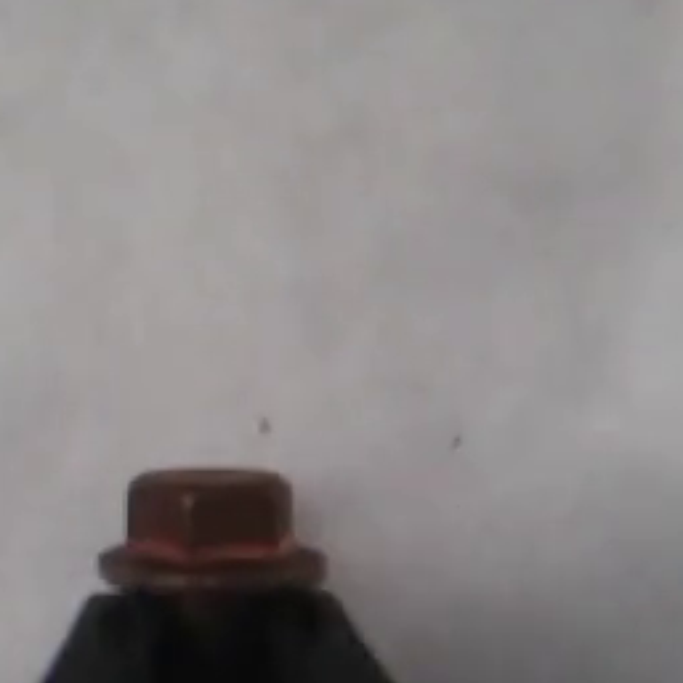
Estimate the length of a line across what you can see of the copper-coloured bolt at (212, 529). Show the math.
Real size ~ 1.1 cm
Opposite edges: (212, 469), (212, 588)
Size in the image = 588 - 469 = 119 px
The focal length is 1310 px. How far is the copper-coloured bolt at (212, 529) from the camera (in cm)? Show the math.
Distance = focal length * real size / size in the image = 1310 * 1.1 / 119 = 12.1 cm
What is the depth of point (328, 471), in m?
0.168
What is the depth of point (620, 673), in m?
0.164
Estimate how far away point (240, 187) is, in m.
0.175
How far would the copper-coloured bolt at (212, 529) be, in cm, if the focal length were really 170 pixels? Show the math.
Distance = focal length * real size / size in the image = 170 * 1.1 / 119 = 1.6 cm
